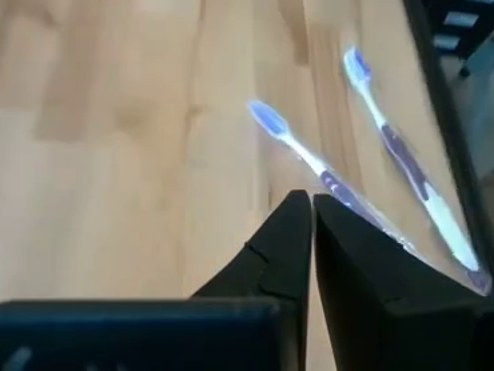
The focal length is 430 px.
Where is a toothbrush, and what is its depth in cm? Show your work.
Location: (358, 71)
Opposite edges: (346, 52), (476, 279)
Apparent size = √((476 - 346)² + (279 - 52)²) = 262 px
True size ≈ 18.1 cm
Depth = focal length × true size / apparent size = 430 × 18.1 / 262 = 29.7 cm
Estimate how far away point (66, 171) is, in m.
0.245
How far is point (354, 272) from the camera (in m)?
0.070
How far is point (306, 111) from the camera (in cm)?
30.6
